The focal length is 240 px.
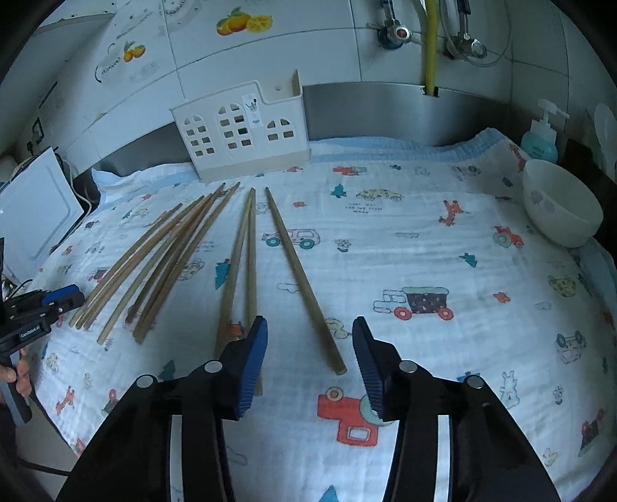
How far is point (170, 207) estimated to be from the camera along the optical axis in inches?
12.52

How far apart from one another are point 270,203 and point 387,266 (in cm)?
15.1

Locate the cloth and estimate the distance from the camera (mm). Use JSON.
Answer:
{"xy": [444, 239], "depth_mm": 189}

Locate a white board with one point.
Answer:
(35,209)

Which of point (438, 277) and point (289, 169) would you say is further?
point (289, 169)

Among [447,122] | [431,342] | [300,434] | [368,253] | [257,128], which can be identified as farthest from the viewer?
[447,122]

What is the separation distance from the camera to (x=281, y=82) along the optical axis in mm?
279

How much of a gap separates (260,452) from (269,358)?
0.061 metres

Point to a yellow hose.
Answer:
[430,43]

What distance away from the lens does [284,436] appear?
10.6 cm

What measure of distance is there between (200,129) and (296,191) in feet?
0.587

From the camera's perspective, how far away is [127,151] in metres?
0.389

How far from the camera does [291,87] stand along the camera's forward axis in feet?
0.918

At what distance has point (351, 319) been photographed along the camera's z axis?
0.504ft

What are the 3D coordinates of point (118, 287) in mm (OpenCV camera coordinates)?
(-220, 28, 211)

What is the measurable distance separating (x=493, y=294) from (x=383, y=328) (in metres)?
0.098

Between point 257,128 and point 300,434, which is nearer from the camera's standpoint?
point 300,434

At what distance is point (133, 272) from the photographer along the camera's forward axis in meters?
0.225

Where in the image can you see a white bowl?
(559,201)

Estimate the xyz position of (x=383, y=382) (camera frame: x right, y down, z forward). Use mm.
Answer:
(25, 39, 67)

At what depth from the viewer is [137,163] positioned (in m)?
0.413

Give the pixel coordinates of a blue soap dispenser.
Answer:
(542, 135)
